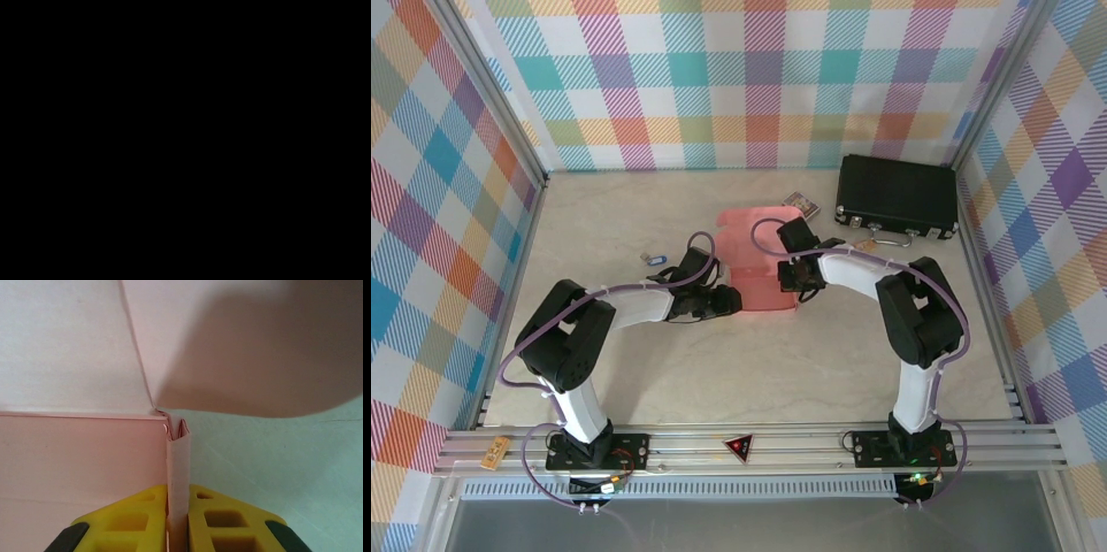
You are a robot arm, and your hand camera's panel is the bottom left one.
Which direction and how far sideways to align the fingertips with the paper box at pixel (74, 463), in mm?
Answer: 49 mm left
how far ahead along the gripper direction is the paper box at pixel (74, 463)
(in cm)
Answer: 2.1 cm
